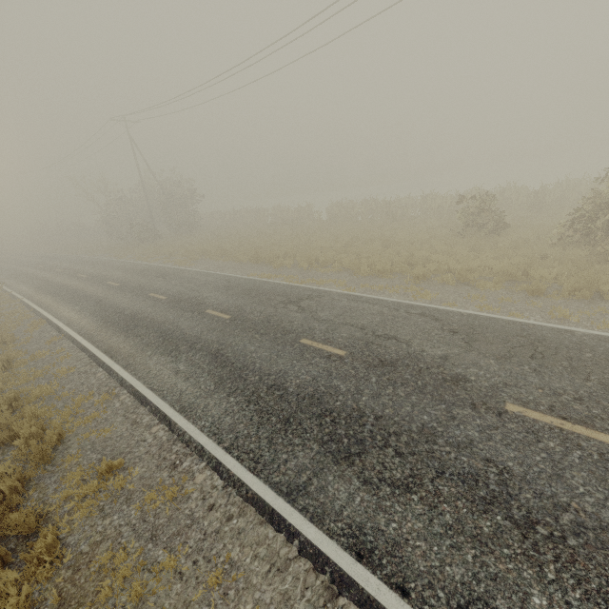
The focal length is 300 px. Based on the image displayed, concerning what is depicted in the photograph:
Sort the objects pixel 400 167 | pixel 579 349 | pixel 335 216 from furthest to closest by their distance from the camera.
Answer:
pixel 400 167 > pixel 335 216 > pixel 579 349

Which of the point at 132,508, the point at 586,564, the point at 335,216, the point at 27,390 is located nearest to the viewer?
the point at 586,564

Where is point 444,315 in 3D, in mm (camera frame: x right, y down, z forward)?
(4076, 318, 8844)

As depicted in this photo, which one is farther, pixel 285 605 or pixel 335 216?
pixel 335 216

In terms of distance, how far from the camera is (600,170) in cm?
3183

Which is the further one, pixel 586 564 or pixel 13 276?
pixel 13 276

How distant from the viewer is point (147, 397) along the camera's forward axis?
762 centimetres

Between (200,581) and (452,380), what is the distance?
212 inches

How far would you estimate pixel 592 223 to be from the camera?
1101cm

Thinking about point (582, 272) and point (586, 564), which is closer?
point (586, 564)

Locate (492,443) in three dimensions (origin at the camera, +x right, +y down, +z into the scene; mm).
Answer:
(2977, 2209, 4824)

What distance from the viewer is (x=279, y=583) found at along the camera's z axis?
3.85 metres

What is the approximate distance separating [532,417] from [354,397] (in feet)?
9.96

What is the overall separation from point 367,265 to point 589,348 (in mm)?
8676

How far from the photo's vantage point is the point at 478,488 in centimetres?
427

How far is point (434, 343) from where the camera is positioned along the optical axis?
7.56 meters

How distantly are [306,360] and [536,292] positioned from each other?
297 inches

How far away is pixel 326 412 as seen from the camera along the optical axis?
6039 mm

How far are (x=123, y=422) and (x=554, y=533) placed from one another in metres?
8.05

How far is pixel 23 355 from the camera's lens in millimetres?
11461

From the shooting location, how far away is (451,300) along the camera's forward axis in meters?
10.1
